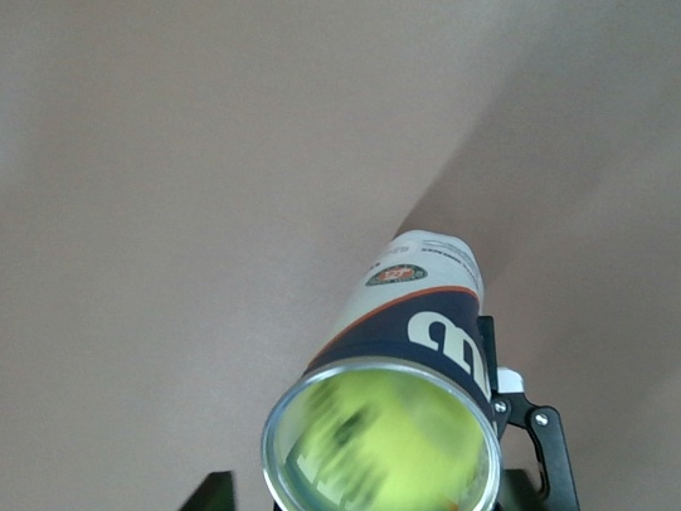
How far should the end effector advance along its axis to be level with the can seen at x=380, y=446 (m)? About 0.010 m.
